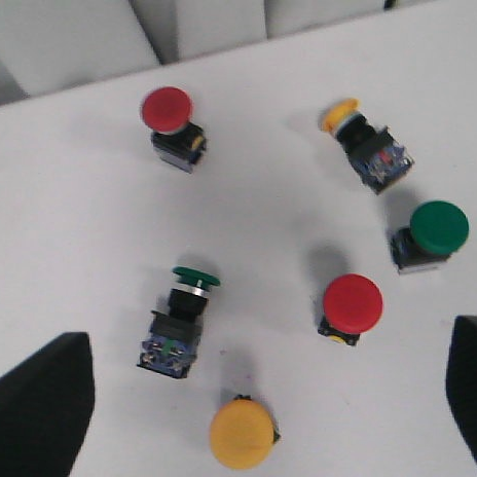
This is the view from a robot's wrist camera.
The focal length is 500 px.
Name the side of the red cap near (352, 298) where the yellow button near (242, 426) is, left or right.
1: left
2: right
1
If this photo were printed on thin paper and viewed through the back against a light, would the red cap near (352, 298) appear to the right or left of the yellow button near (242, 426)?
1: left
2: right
1
